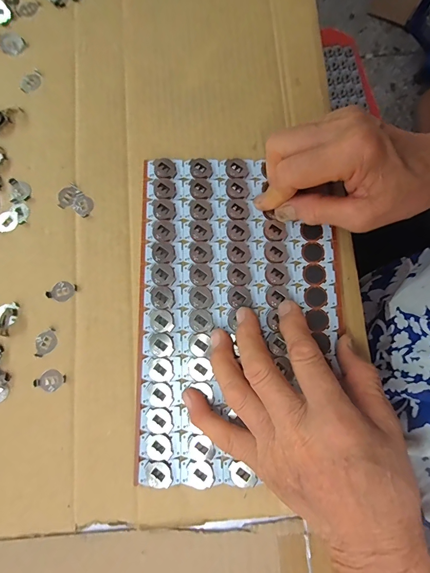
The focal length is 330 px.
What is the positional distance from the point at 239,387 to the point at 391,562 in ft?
0.41

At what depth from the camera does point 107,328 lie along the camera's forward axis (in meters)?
0.26

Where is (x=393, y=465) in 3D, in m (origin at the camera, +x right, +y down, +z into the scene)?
(0.105, 0.105, 0.195)

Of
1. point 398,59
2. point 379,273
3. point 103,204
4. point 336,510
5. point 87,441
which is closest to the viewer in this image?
point 336,510

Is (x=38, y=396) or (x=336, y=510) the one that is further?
(x=38, y=396)

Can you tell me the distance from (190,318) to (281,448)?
110 mm

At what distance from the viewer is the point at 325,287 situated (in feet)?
0.86

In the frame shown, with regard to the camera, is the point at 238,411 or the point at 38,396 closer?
the point at 238,411

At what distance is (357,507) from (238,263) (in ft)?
0.57

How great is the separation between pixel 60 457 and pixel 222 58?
0.36 meters

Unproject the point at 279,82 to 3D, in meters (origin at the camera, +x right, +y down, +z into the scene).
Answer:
(0.057, -0.183, 0.297)

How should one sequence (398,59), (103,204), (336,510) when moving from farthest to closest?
(398,59) → (103,204) → (336,510)

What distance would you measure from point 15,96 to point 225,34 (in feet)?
0.64

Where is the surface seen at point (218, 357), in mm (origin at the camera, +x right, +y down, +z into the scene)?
(2, 49, 231)

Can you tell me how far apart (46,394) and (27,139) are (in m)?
0.21

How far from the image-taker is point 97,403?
24.9cm

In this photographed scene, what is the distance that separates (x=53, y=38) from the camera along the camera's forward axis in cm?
30.3

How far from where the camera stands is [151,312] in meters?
0.26

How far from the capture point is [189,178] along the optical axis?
27.6 cm

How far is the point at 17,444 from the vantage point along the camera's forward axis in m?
0.24

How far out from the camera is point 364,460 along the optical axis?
186 mm

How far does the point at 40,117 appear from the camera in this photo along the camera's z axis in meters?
0.29

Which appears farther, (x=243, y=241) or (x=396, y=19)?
(x=396, y=19)
